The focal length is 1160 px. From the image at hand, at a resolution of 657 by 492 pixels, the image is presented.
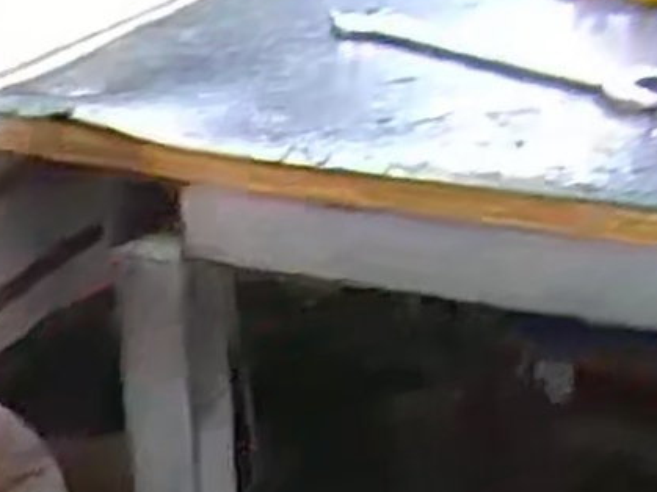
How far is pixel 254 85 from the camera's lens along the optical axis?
418mm

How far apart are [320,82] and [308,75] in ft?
0.03

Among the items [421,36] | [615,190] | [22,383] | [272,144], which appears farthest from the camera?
[22,383]

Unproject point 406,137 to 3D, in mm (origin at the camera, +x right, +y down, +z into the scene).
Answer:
(25, -34, 365)

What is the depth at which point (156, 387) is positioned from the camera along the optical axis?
16.55 inches

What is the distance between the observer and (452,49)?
45.7 centimetres

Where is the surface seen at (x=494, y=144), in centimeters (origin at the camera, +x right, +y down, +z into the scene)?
(5.1, -3.1, 35.6)

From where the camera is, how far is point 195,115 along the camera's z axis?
387 millimetres

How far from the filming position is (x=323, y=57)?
1.500ft

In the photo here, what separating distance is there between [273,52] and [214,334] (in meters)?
0.12

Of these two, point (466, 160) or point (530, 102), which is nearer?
point (466, 160)

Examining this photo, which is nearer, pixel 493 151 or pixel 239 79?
pixel 493 151

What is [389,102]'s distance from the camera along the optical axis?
39.9cm

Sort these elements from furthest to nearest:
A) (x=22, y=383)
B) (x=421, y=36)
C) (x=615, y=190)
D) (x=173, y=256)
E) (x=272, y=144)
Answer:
1. (x=22, y=383)
2. (x=421, y=36)
3. (x=173, y=256)
4. (x=272, y=144)
5. (x=615, y=190)

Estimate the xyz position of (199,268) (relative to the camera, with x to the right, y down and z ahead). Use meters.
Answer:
(-0.044, 0.008, 0.400)

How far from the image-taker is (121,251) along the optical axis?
1.349 ft

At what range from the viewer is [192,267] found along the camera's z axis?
0.40 m

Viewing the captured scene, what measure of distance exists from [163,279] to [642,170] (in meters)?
0.17

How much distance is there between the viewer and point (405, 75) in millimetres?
426

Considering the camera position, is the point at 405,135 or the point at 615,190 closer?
the point at 615,190

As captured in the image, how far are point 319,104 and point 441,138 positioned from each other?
2.18 inches

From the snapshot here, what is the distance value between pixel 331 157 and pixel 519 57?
4.96 inches

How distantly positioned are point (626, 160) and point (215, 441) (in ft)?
0.63
